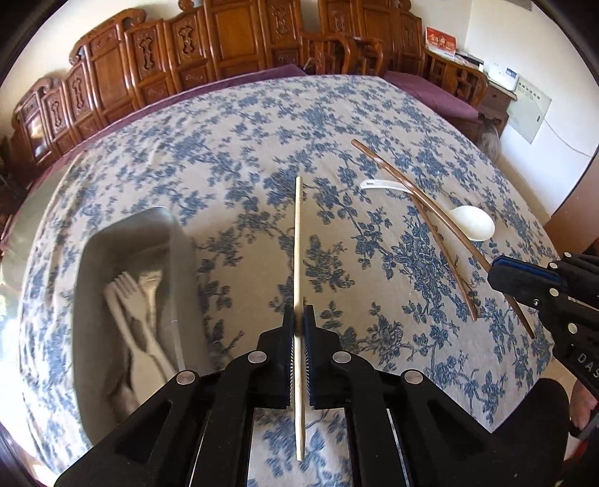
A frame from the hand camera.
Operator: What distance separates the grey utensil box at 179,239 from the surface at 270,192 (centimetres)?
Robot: 11.9 centimetres
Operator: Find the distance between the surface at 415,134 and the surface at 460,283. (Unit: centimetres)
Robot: 29.2 centimetres
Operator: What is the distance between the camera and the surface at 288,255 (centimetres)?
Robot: 21.3 centimetres
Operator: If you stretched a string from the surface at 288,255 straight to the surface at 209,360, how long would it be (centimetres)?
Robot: 11.6 centimetres
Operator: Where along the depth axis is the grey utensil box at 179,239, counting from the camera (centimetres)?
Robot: 17.7 centimetres
